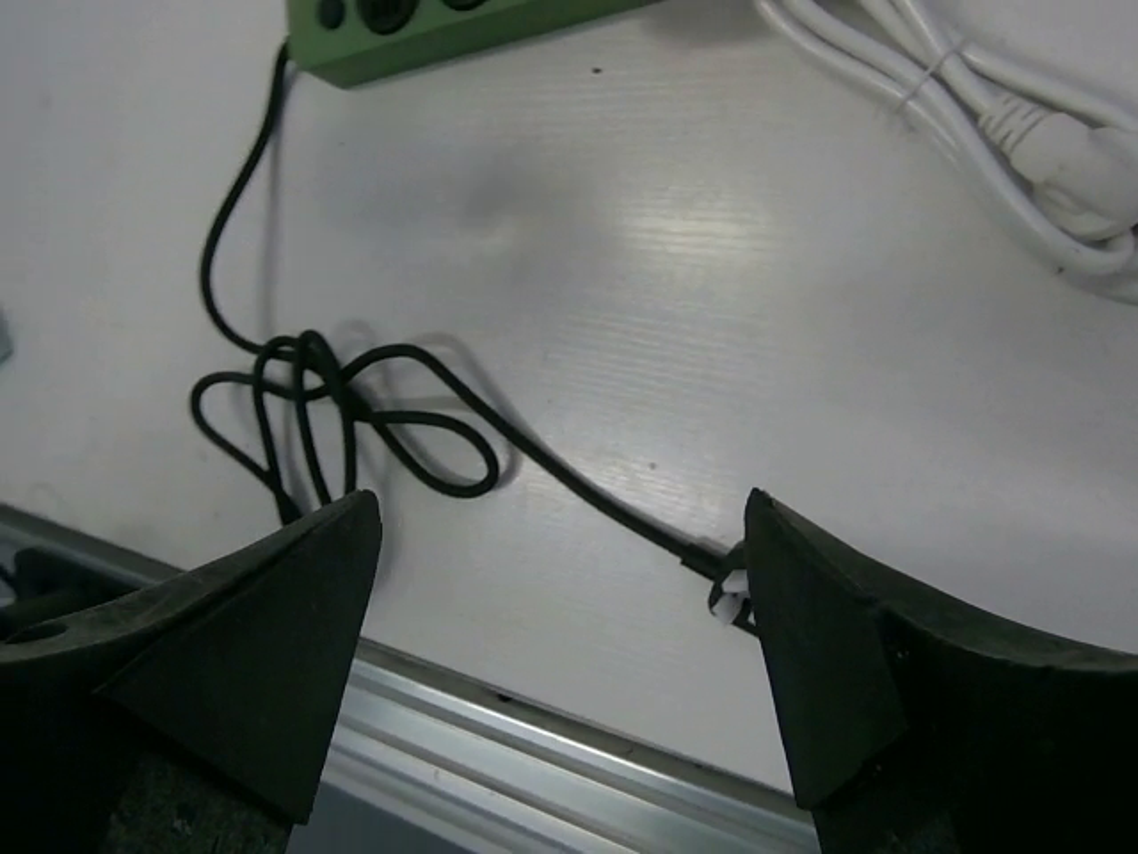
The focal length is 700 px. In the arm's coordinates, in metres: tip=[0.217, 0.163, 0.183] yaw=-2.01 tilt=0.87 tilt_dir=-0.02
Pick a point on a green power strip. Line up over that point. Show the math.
Green power strip: at (349, 43)
Where the gripper would land: (753, 429)
Offset right in the image ≈ -0.191 m
Offset up in the image ≈ 0.184 m
Image right, in the arm's axes = (cos(yaw), sin(yaw)) = (cos(-2.01), sin(-2.01)) = (-0.425, -0.905)
Image up, in the arm's axes = (-sin(yaw), cos(yaw)) = (0.905, -0.425)
Move = offset right × image right + offset up × image up = -0.191 × (-0.425, -0.905) + 0.184 × (0.905, -0.425) = (0.248, 0.095) m
Target = tip + move = (0.217, 0.163) + (0.248, 0.095) = (0.465, 0.258) m
Length of the move = √(0.248² + 0.095²) = 0.266 m
Lined up before the move (within 0.02 m)? 0.266 ≥ 0.02, so no
